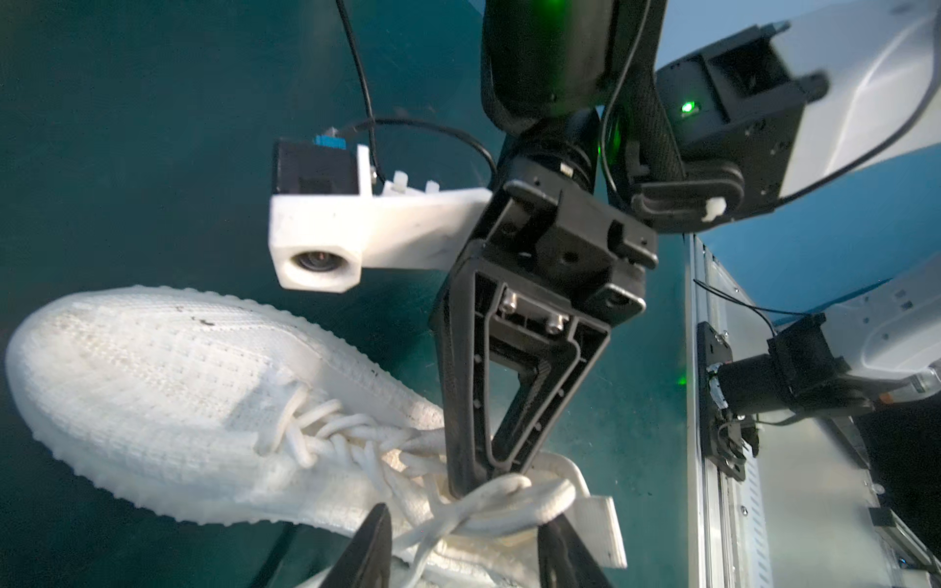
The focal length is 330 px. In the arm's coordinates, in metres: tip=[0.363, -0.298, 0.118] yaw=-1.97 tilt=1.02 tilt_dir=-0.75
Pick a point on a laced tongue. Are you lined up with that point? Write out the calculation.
Laced tongue: at (494, 519)
Where the gripper would land if lowered vertically: (400, 507)
Offset right in the image ≈ 0.014 m
Offset up in the image ≈ -0.003 m
Image right, in the arm's axes = (cos(yaw), sin(yaw)) = (cos(-1.97), sin(-1.97)) = (-0.389, -0.921)
Image up, in the arm's axes = (-sin(yaw), cos(yaw)) = (0.921, -0.389)
Move = offset right × image right + offset up × image up = 0.014 × (-0.389, -0.921) + (-0.003) × (0.921, -0.389) = (-0.008, -0.012) m
New position = tip + move = (0.363, -0.298) + (-0.008, -0.012) = (0.355, -0.310) m
Distance to move = √((-0.008)² + (-0.012)²) = 0.014 m
Lined up (within 0.02 m)? 0.014 < 0.02, so yes
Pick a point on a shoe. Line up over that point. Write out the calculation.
Shoe: at (201, 401)
Where the gripper would land if lowered vertically: (400, 507)
Offset right in the image ≈ -0.080 m
Offset up in the image ≈ 0.037 m
Image right, in the arm's axes = (cos(yaw), sin(yaw)) = (cos(-1.97), sin(-1.97)) = (-0.389, -0.921)
Image up, in the arm's axes = (-sin(yaw), cos(yaw)) = (0.921, -0.389)
Move = offset right × image right + offset up × image up = -0.080 × (-0.389, -0.921) + 0.037 × (0.921, -0.389) = (0.065, 0.059) m
New position = tip + move = (0.363, -0.298) + (0.065, 0.059) = (0.428, -0.239) m
Distance to move = √(0.065² + 0.059²) = 0.088 m
Lined up before the move (within 0.02 m)? 0.088 ≥ 0.02, so no
